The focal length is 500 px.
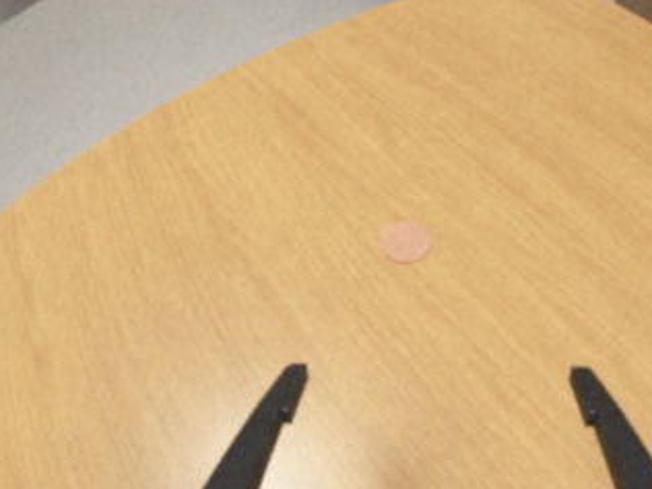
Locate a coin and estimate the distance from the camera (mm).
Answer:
(405, 242), 232 mm

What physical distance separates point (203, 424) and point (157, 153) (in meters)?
0.181

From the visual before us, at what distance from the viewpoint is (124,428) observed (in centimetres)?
20.4

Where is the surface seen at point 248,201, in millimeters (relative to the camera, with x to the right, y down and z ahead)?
(-42, -23, 269)

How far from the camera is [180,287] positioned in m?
0.243

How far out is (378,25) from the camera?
0.360m

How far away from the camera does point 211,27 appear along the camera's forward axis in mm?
2356

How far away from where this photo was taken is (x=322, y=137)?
289 millimetres

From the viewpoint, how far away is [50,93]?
233.1cm

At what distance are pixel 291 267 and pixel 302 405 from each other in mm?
68

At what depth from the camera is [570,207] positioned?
0.756ft

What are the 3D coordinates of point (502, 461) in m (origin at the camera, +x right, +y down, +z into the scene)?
(0.064, 0.083, 0.167)

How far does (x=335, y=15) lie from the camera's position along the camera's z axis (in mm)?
2218

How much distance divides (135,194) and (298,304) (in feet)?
0.447
